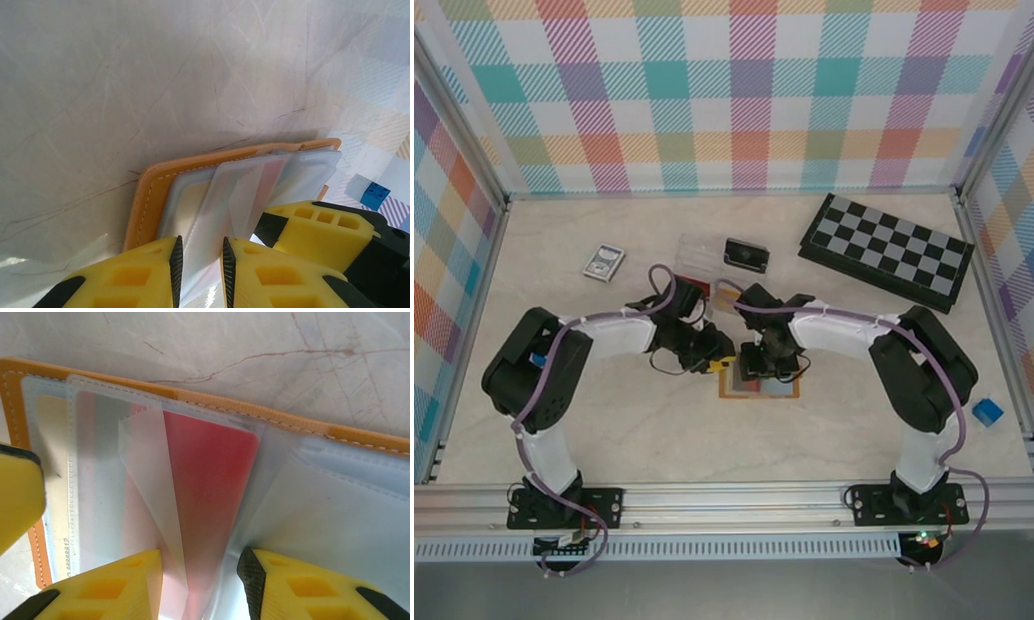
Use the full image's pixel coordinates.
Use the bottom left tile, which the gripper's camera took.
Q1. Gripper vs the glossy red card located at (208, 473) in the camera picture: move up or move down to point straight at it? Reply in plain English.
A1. Going by the hand-eye camera, the hand must shift toward the glossy red card located at (208, 473) up.

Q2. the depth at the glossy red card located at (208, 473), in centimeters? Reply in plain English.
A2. In this image, the depth of the glossy red card located at (208, 473) is roughly 7.6 cm.

